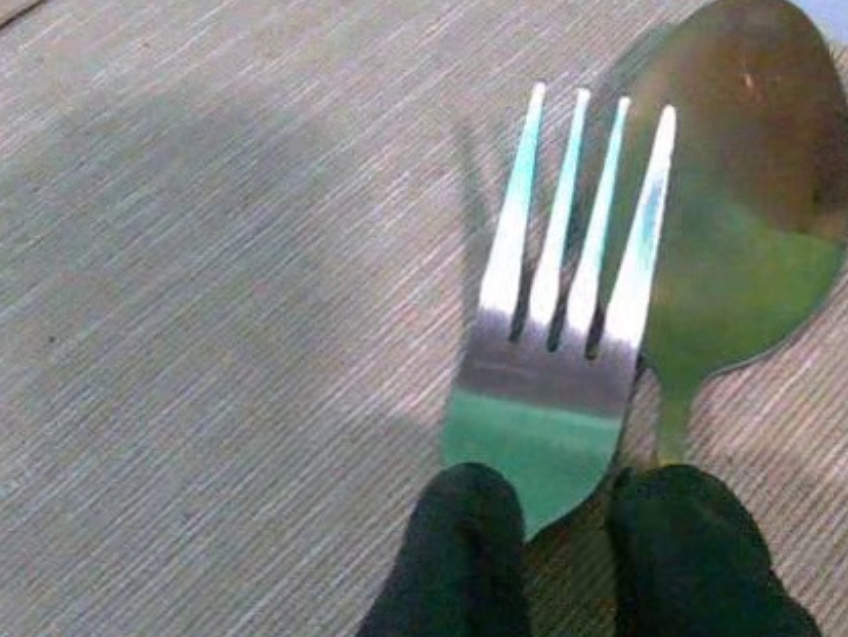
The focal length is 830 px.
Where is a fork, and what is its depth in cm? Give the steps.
Pixel: (543, 381)
Endpoints: (479, 291), (642, 333)
Apparent span = √((642 - 479)² + (333 - 291)²) = 168 px
Physical span ≈ 2.4 cm
Distance = focal length × physical span / apparent span = 830 × 2.4 / 168 = 11.9 cm
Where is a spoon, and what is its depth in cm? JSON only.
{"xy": [762, 189], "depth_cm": 12.2}
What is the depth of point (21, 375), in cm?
12.7
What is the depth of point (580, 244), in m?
0.12
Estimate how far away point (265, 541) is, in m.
0.11
